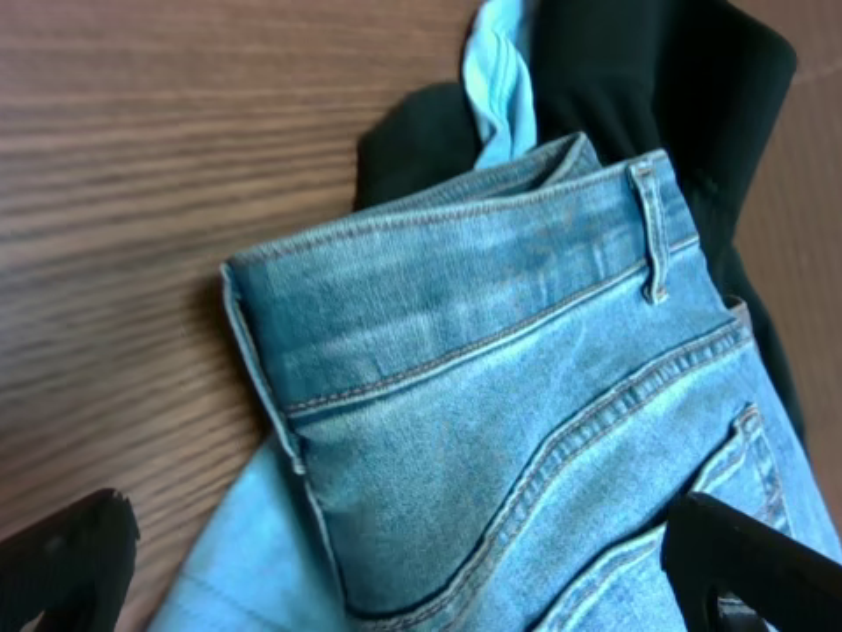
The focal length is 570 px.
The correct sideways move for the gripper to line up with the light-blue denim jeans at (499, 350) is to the right.
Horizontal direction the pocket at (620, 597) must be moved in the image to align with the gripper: left.
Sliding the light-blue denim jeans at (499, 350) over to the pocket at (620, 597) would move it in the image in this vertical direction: down.
